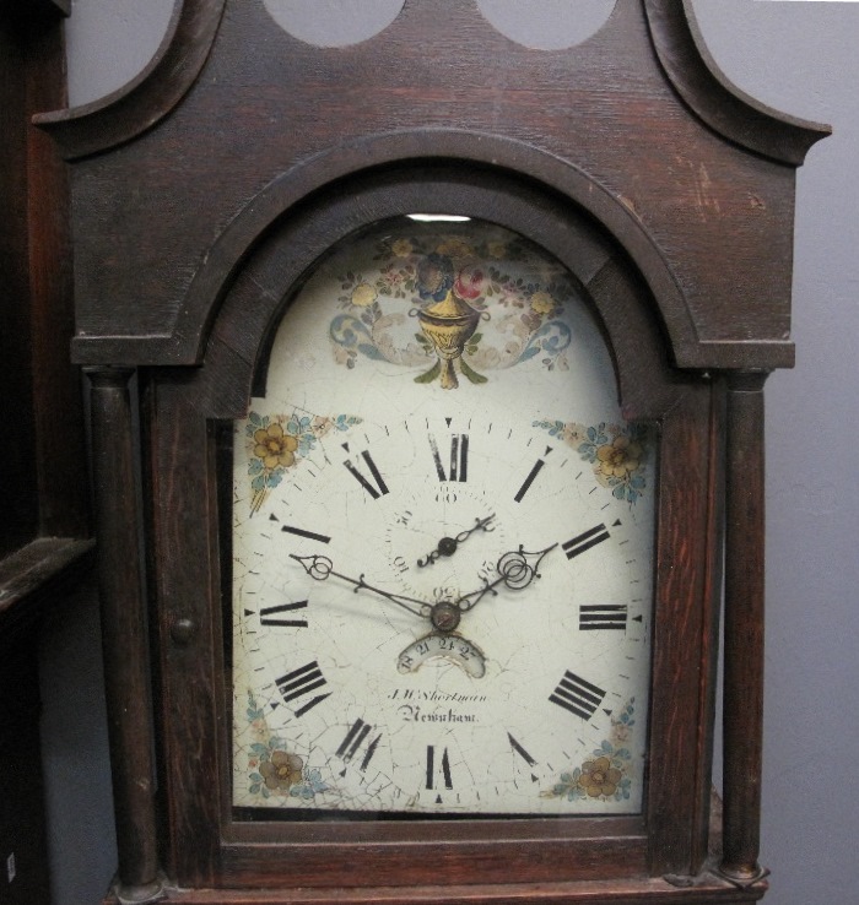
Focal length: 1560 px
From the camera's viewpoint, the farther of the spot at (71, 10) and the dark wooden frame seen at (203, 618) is the spot at (71, 10).
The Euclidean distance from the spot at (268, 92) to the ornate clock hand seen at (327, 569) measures 33.7cm.
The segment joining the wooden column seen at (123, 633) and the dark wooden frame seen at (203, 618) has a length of 5.5cm.
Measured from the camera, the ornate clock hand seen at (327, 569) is 112.3cm away.
